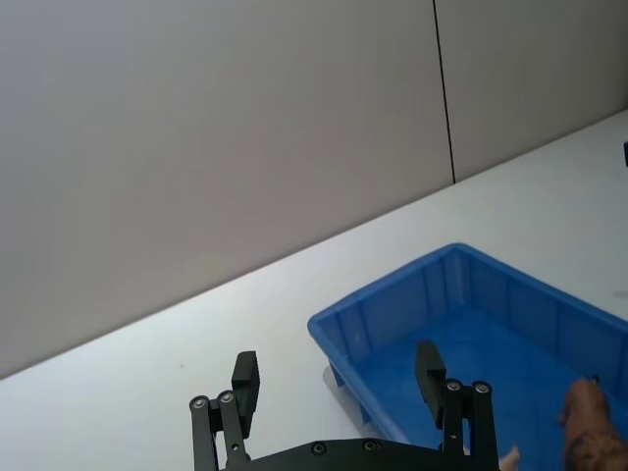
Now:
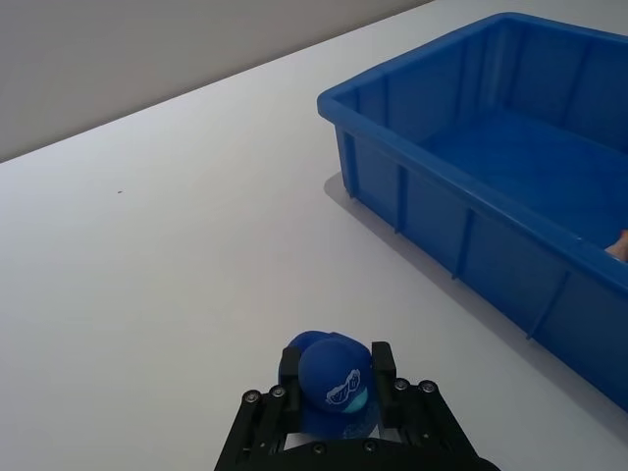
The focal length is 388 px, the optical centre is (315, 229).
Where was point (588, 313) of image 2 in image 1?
out of view
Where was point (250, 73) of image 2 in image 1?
[287, 261]
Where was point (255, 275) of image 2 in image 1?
[261, 451]
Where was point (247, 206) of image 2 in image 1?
[265, 388]
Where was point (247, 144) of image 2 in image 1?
[274, 330]
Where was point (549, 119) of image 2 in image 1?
[501, 323]
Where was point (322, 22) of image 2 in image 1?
[346, 216]
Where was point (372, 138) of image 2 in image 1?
[334, 362]
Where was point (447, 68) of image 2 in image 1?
[412, 288]
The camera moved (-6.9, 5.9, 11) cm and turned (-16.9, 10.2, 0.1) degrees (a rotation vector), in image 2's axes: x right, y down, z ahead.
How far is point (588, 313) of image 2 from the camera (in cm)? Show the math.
In image 1: out of view, so can't triangulate
Depth by eye ≈ 14.7 cm
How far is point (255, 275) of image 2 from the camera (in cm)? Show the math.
In image 1: (261, 451)
Lens distortion: small
Without the rotation = (261, 451) rotated by (16.9, -10.2, -0.1) degrees = (198, 323)
Shift in x = 198 − 255 = -57 px
Pixels from centre = 198 − 315 = -117 px
Depth = (focal length × move right − pixels from centre × move ahead) ÷ shift = (388 × (-6.9) − (-117) × 11) ÷ (-57) = (-2677.2 − (-1287)) ÷ (-57) = -1390.2 ÷ (-57) = 24.4 cm
